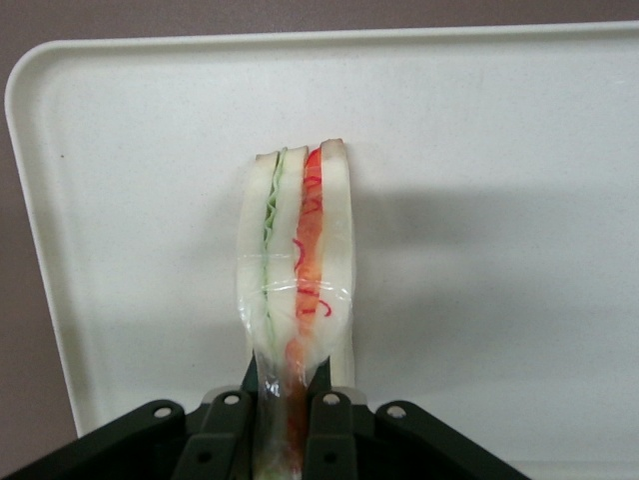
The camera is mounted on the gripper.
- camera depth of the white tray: 200 millimetres
